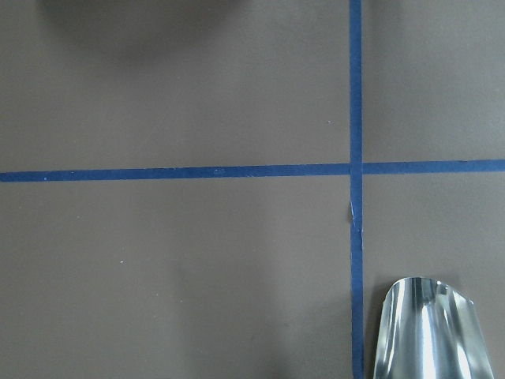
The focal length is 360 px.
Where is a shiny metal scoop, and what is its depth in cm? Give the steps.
Location: (430, 335)
Opposite edges: (379, 328), (479, 328)
Apparent size = 479 - 379 = 100 px
Physical size ≈ 8.1 cm
Depth = focal length · physical size / apparent size = 360 · 8.1 / 100 = 29.2 cm
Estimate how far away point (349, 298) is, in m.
0.32
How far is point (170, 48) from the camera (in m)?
0.33
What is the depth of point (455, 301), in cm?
30.6
